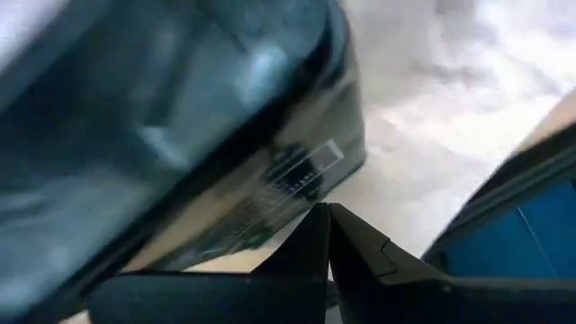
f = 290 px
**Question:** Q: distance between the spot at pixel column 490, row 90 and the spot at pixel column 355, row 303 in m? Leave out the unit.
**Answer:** 0.092

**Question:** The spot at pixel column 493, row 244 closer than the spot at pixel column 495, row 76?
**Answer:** no

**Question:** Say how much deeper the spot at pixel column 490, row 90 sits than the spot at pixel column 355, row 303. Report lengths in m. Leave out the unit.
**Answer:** 0.038

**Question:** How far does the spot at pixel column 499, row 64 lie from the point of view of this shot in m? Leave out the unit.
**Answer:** 0.102

